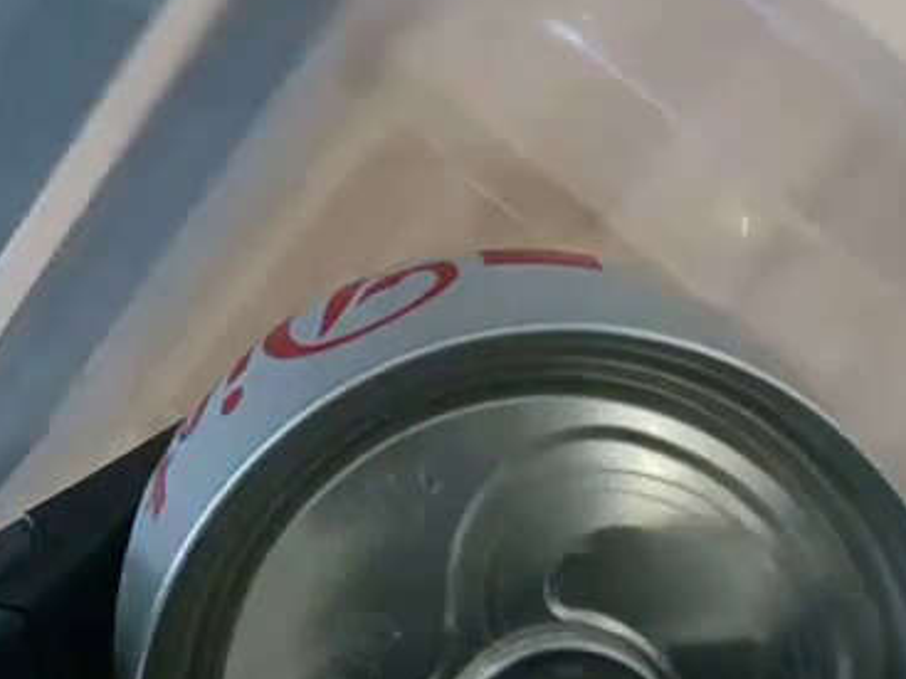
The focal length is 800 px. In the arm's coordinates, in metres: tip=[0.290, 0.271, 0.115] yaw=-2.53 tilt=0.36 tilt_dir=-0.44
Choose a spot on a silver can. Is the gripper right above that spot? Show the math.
Silver can: at (546, 529)
Where the gripper would land: (466, 453)
Gap right in the image ≈ 0.010 m
Gap up in the image ≈ 0.003 m
Image right, in the arm's axes = (cos(yaw), sin(yaw)) = (cos(-2.53), sin(-2.53)) = (-0.819, -0.574)
Image up, in the arm's axes = (-sin(yaw), cos(yaw)) = (0.574, -0.819)
Move = gap right * image right + gap up * image up = 0.010 * (-0.819, -0.574) + 0.003 * (0.574, -0.819) = (-0.006, -0.008) m
New position = tip + move = (0.290, 0.271) + (-0.006, -0.008) = (0.284, 0.263) m
Length of the move = sqrt((-0.006)^2 + (-0.008)^2) = 0.010 m
Lined up (within 0.02 m)? 0.010 < 0.02, so yes
